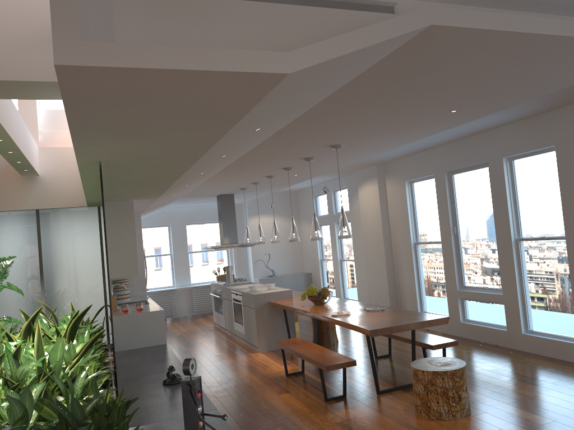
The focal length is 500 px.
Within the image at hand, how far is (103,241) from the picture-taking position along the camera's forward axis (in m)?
4.08

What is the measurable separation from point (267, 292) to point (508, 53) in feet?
16.8

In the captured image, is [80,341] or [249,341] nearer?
[80,341]

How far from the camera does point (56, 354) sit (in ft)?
12.0

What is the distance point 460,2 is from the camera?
252cm

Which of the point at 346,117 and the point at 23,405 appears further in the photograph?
the point at 346,117

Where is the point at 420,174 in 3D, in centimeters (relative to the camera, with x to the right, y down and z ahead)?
(203, -61, 758)

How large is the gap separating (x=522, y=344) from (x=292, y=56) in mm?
5277

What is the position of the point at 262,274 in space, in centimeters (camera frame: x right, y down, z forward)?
(-58, 139, 1172)

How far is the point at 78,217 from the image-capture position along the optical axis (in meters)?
6.80

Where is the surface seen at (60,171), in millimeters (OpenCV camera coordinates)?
(-3046, -591, 6677)

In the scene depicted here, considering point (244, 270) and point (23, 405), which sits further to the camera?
point (244, 270)

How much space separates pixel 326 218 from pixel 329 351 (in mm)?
5776

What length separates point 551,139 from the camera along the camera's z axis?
5.37 m

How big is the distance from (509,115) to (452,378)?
9.67 feet

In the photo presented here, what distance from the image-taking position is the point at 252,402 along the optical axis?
4.95 m

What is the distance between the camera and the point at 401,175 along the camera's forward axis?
8047mm

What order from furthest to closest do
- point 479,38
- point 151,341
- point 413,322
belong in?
point 151,341, point 413,322, point 479,38

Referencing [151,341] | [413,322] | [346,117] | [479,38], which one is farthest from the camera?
[151,341]

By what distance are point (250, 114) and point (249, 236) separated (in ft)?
19.6

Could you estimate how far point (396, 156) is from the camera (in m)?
7.72

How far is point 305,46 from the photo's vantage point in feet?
7.27

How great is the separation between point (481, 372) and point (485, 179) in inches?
97.4
